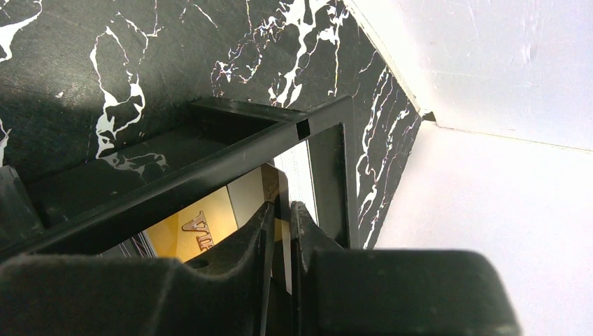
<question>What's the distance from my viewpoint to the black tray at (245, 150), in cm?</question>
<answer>Seen from the camera, the black tray at (245, 150) lies at a depth of 10.5 cm.</answer>
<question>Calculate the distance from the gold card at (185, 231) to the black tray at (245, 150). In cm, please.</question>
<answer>The gold card at (185, 231) and the black tray at (245, 150) sit about 8.0 cm from each other.</answer>
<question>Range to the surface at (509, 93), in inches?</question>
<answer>The surface at (509, 93) sits 12.2 in from the camera.</answer>
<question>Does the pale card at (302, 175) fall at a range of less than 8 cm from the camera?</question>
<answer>no</answer>
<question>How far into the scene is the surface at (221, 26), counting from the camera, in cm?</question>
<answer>The camera sees the surface at (221, 26) at a depth of 16.5 cm.</answer>
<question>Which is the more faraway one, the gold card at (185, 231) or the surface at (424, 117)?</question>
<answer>Between the gold card at (185, 231) and the surface at (424, 117), the greater distance from the camera belongs to the surface at (424, 117).</answer>
